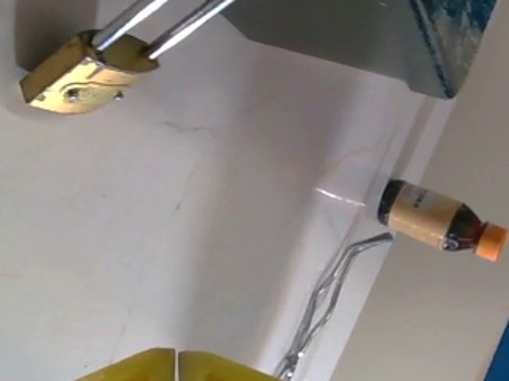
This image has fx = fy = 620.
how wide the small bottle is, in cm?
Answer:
approximately 4.2 centimeters
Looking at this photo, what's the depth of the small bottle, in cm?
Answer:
approximately 52.4 centimeters
